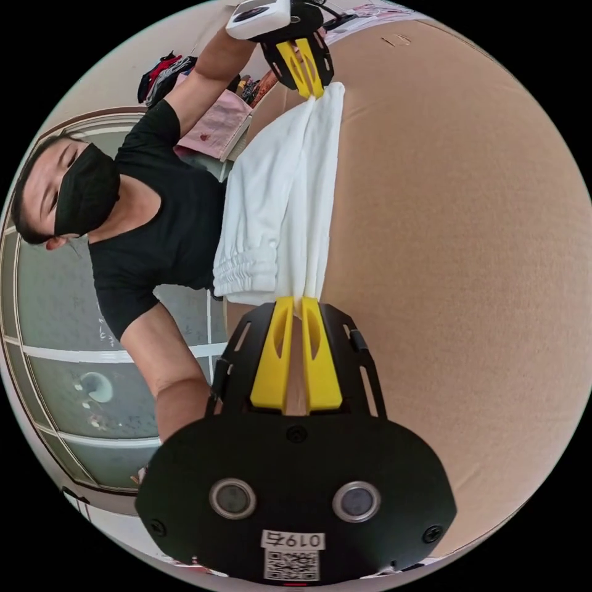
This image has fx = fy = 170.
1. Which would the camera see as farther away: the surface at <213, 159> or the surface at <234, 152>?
the surface at <213, 159>
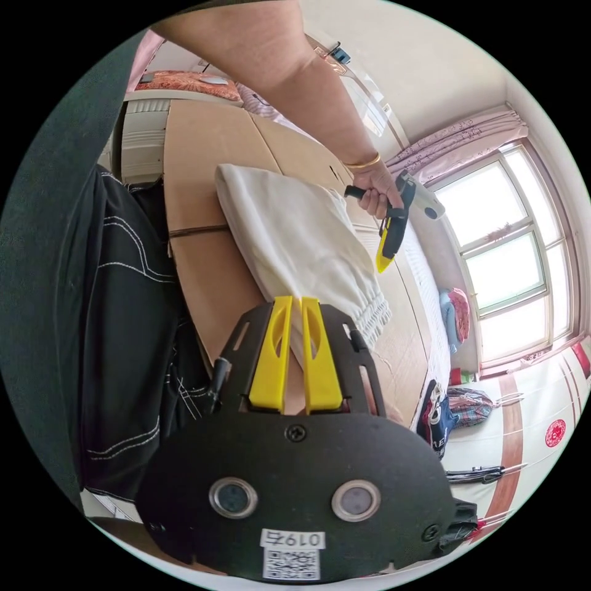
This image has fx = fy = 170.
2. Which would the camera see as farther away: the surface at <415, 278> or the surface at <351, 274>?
the surface at <415, 278>
